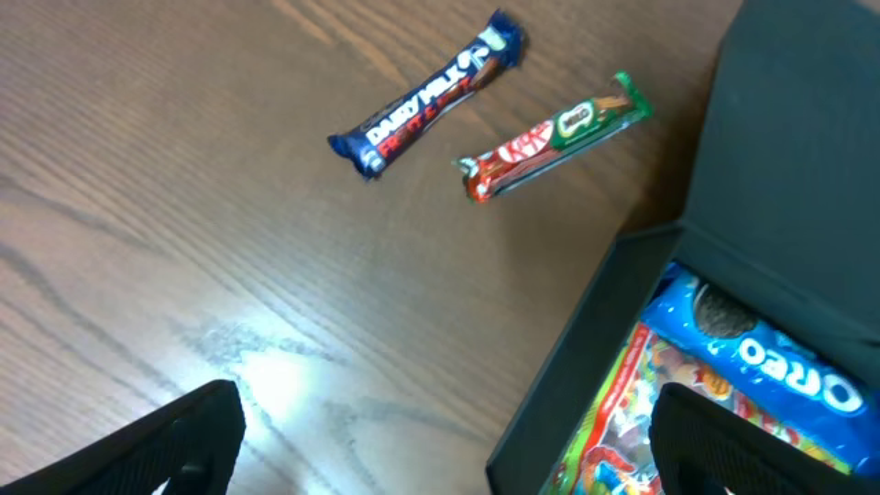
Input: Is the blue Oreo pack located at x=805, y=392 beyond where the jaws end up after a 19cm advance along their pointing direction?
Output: no
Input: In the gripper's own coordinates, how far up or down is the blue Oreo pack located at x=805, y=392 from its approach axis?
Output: down 11.9cm
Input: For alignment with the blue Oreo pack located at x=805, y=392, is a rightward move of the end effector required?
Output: yes
